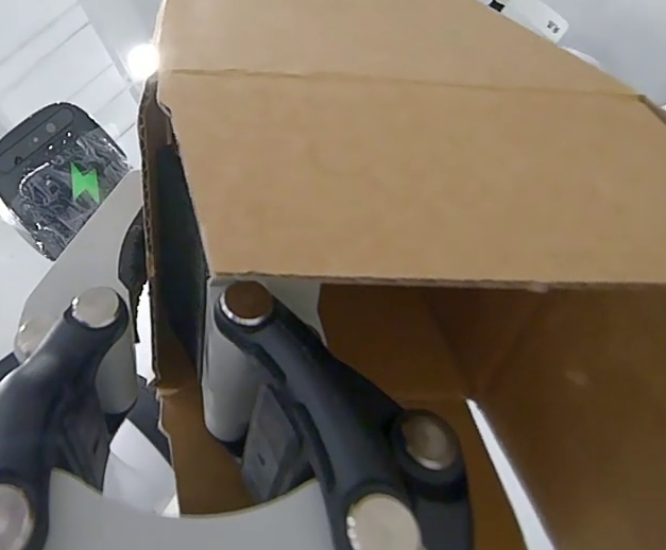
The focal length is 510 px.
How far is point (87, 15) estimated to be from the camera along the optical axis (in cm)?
314.0

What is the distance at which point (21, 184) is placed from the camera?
481 mm

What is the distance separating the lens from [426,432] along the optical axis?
0.260ft

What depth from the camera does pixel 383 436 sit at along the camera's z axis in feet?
0.255

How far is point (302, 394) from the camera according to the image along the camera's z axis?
0.267 feet

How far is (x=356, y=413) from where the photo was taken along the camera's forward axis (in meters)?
0.079

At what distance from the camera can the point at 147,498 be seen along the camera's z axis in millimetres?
397
